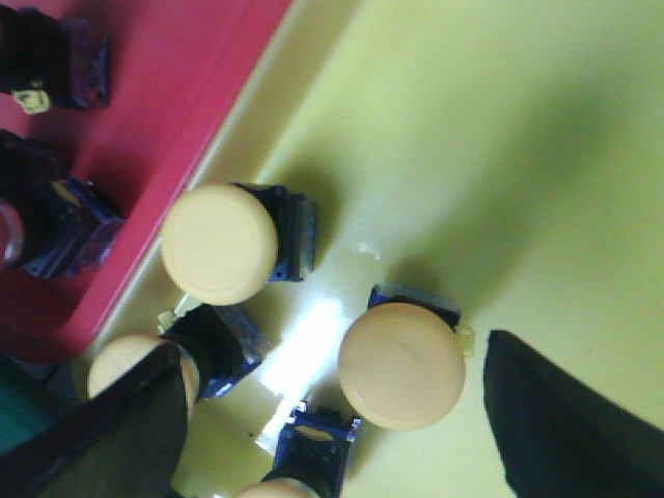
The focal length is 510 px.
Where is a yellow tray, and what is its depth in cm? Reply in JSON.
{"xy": [473, 142], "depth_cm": 21.5}
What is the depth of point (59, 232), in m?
0.21
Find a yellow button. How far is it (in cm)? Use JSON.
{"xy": [402, 370], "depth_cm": 16.5}
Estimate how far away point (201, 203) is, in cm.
16.0
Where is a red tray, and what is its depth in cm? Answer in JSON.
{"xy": [185, 56], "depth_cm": 23.7}
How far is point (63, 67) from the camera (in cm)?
21.7
